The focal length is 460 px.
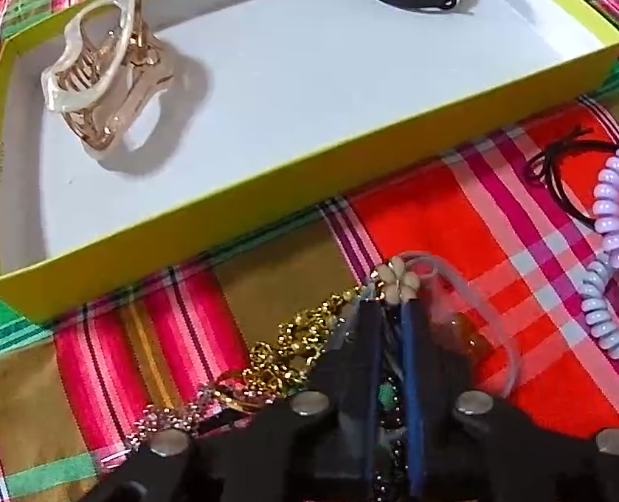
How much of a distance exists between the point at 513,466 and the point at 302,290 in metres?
0.097

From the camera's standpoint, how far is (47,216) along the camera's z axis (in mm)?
169

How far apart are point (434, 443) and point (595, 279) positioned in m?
0.104

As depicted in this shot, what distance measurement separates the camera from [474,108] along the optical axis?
0.493ft

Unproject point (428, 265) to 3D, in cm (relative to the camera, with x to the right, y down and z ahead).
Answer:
(4.0, 0.5, 15.0)

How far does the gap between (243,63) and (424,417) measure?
0.178 m

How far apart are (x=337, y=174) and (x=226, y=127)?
6.0 centimetres

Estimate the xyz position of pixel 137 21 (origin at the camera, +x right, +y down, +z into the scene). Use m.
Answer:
(-0.083, -0.101, 0.178)

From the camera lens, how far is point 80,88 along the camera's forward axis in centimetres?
16.0

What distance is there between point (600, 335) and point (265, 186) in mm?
122

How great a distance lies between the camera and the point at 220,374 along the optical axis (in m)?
0.141

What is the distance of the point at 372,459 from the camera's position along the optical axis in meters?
0.072

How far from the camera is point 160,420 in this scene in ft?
0.441

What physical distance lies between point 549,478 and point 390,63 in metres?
0.184

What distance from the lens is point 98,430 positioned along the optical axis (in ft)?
0.435

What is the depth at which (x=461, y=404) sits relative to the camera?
0.077 m

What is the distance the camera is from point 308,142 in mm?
176

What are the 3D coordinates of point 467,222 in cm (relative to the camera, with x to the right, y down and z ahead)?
(5.7, -1.0, 15.8)

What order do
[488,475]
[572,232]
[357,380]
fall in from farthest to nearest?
[572,232] > [357,380] > [488,475]

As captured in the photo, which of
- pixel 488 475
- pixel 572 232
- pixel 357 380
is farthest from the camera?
pixel 572 232

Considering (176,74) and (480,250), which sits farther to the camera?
(176,74)

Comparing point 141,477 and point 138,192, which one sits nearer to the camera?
point 141,477

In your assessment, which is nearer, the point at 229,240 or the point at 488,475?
the point at 488,475
